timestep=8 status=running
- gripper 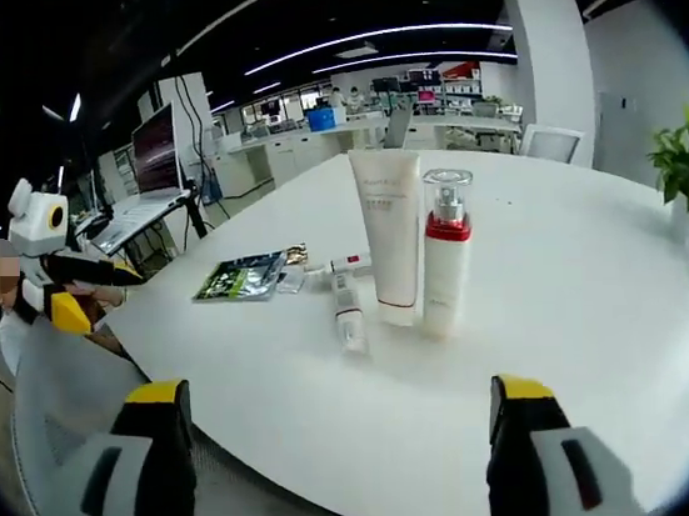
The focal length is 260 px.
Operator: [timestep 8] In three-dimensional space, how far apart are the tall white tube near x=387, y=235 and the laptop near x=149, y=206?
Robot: Around 64.6cm.
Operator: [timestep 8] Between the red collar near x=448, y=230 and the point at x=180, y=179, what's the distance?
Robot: Around 60.2cm.
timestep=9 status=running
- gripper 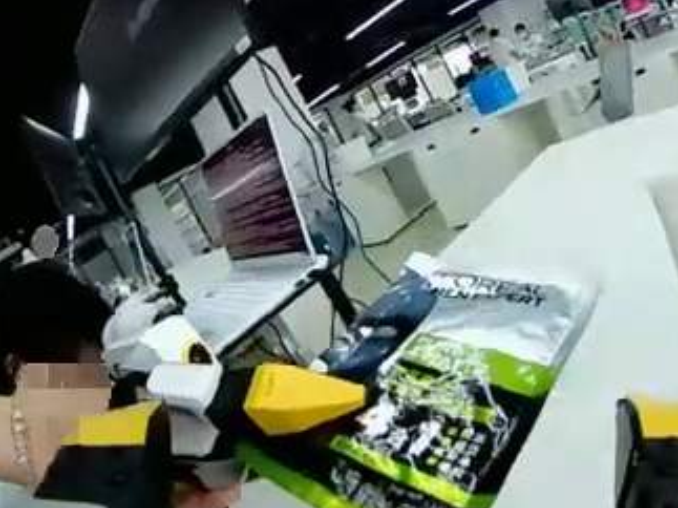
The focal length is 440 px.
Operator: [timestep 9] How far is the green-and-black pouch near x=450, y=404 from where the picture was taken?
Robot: Around 15.7cm.
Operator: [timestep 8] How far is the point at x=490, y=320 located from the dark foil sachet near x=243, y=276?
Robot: Around 37.2cm.
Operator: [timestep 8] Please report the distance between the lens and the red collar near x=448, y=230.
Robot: Around 19.1cm.
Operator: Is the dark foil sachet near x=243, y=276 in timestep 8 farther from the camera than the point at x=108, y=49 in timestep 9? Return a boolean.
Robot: False
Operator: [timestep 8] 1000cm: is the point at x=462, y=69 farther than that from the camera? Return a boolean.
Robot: False
